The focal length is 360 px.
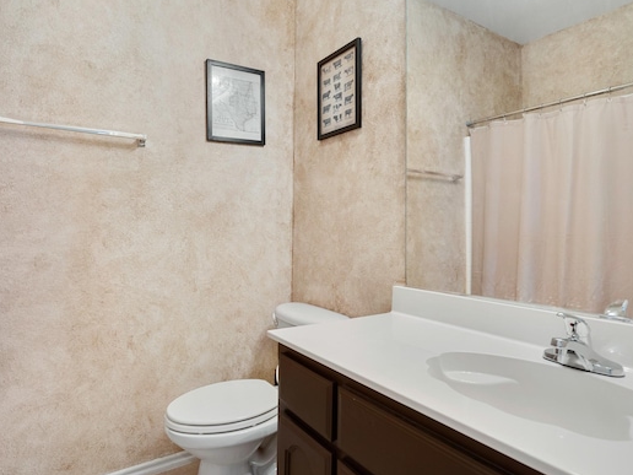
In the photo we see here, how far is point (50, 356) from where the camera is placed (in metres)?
1.44

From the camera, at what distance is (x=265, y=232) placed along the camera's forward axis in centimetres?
191

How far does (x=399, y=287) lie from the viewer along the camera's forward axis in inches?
51.3

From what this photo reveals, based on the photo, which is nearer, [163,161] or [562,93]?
[562,93]

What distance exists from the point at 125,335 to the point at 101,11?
1399mm

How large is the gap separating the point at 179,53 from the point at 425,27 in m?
1.11

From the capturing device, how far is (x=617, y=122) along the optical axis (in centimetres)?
82

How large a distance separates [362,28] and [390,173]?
2.09 feet

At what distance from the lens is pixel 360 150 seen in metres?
1.52

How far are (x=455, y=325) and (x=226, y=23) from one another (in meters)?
1.72

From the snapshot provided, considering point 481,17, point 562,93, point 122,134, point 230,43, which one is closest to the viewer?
point 562,93

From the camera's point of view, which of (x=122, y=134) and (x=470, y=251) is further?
(x=122, y=134)

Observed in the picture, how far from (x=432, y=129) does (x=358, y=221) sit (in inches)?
18.7

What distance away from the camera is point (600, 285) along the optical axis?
0.84 metres

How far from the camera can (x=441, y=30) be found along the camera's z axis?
1219mm

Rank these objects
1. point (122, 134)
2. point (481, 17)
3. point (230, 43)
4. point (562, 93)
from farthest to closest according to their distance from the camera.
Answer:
point (230, 43) > point (122, 134) > point (481, 17) > point (562, 93)

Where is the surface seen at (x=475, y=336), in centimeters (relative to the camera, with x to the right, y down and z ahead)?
(44, 28, 102)

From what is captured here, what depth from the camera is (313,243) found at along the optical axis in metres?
1.81

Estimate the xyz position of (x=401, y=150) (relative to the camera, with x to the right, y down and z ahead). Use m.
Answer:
(0.31, -0.32, 1.34)

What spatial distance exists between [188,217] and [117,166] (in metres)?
0.37

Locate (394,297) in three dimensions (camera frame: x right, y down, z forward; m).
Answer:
(0.28, 0.22, 1.32)

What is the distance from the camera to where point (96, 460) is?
153 centimetres

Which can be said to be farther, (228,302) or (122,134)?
(228,302)
